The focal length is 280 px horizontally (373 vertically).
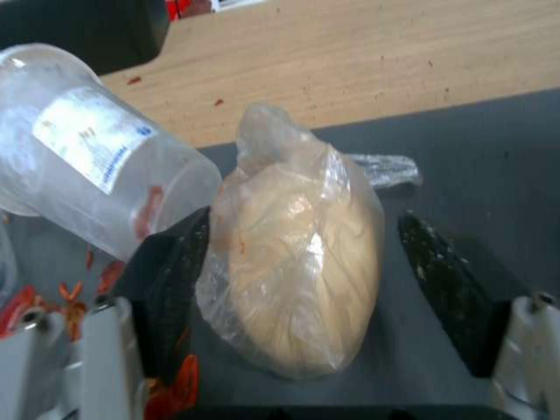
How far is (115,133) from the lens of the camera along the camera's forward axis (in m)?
0.152

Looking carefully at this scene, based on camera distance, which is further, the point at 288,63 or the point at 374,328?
the point at 288,63

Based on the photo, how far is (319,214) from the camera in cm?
11.5

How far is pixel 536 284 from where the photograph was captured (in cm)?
13.9

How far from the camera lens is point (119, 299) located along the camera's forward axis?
0.276 feet

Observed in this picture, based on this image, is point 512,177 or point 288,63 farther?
point 288,63

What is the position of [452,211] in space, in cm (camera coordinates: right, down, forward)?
(10.3, 0.1, 16.9)

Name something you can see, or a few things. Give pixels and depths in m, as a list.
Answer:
- wrapped bun (298,263): 0.111 m

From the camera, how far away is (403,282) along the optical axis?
151 millimetres

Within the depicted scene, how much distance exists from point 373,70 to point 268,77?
0.336 feet

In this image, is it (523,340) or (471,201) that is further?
(471,201)

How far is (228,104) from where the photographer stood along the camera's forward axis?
0.897 ft

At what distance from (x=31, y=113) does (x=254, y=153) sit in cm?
12.8

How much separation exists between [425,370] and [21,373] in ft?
0.472

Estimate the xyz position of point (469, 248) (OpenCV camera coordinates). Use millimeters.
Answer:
(66, 10, 98)

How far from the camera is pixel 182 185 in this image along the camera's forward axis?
0.147 m

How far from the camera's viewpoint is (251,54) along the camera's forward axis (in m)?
0.323

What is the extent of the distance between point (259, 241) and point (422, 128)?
0.158 meters
